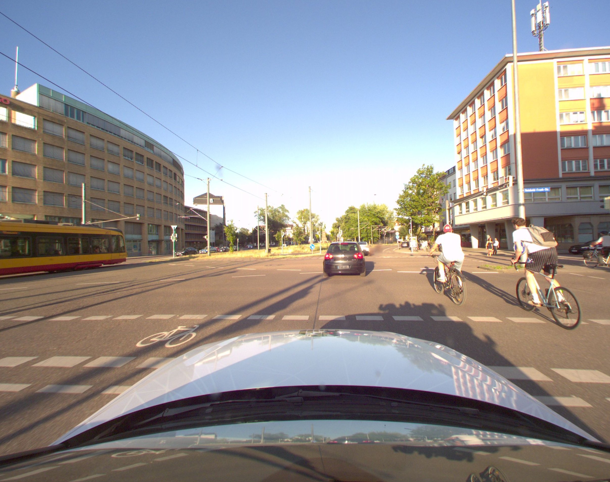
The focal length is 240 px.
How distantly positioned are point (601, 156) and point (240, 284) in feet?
137

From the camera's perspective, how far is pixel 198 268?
1593 centimetres

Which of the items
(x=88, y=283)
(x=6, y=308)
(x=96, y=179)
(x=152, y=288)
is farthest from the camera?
(x=96, y=179)

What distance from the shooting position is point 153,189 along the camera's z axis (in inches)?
2186

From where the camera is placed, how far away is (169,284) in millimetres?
9514

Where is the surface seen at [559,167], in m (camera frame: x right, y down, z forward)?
(29.44, -8.35, 26.67)

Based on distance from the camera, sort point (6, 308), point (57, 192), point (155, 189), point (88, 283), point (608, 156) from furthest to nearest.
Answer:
point (155, 189) → point (57, 192) → point (608, 156) → point (88, 283) → point (6, 308)

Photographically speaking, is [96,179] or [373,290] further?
[96,179]

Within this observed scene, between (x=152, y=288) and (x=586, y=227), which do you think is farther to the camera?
(x=586, y=227)

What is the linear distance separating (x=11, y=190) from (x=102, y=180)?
1108 centimetres

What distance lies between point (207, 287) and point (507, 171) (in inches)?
1545

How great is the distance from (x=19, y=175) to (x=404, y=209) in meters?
61.9

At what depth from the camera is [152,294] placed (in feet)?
25.5

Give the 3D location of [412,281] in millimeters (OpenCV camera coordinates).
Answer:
(3765, 1404, 8334)

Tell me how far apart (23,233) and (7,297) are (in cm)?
1145

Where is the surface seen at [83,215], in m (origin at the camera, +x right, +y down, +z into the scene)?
(-32.64, -3.71, 37.83)

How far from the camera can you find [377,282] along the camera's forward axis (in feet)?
27.3

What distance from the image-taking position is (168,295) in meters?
7.57

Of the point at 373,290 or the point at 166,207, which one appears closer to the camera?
the point at 373,290

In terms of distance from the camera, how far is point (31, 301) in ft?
24.3

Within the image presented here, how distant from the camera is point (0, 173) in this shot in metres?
34.0

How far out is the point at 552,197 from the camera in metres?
26.9

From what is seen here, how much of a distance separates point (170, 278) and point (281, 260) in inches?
420
